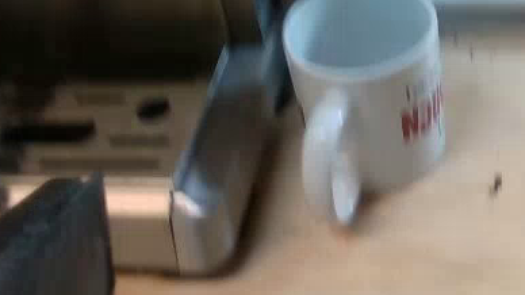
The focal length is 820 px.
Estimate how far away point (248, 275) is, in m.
0.425
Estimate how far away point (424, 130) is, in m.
0.432
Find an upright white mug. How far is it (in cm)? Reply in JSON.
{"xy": [367, 88], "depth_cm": 39.7}
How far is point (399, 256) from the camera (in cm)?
42.0
